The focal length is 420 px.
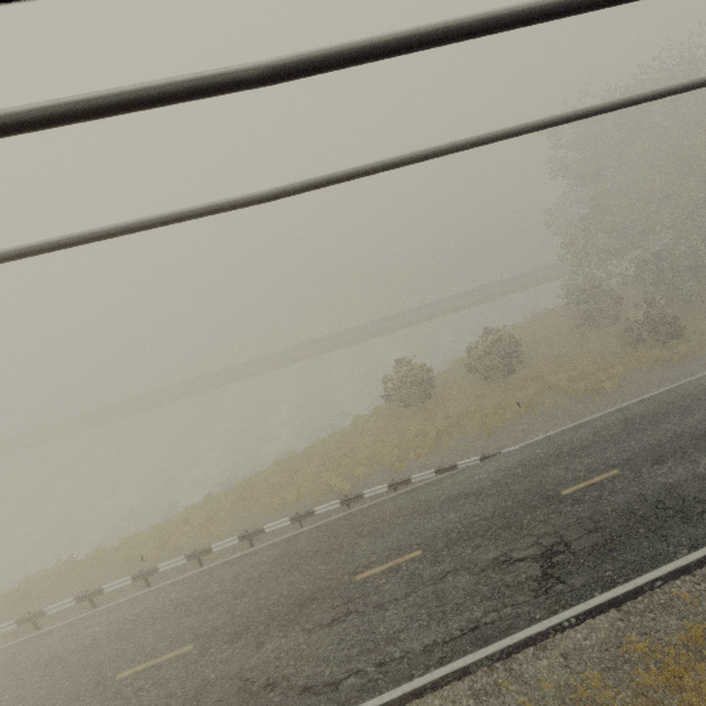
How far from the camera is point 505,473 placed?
16.1m

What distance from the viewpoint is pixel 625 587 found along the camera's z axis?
1053 cm

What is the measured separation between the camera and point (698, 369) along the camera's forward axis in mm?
19476

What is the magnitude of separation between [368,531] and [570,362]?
1622 centimetres

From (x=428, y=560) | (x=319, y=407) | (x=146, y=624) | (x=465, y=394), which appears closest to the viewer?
(x=428, y=560)

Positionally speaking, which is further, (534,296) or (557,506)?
(534,296)

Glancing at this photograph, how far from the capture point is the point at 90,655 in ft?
44.4

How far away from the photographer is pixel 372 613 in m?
11.9

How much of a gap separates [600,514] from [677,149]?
77.0 ft

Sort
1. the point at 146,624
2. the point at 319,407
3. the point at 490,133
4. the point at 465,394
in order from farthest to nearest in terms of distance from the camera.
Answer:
the point at 319,407 > the point at 465,394 > the point at 146,624 > the point at 490,133

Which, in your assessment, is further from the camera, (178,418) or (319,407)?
(178,418)

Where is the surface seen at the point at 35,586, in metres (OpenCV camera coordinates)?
(-13.18, 9.73, 17.77)

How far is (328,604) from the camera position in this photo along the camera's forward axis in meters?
12.6

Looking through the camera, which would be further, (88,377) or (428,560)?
(88,377)

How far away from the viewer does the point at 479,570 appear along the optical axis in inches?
479

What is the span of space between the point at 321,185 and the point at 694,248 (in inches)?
1202

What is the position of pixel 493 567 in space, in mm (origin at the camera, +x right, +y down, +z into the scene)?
(4118, 6230, 12160)

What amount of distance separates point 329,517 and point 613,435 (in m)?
11.8

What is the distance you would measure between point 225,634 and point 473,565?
770 cm
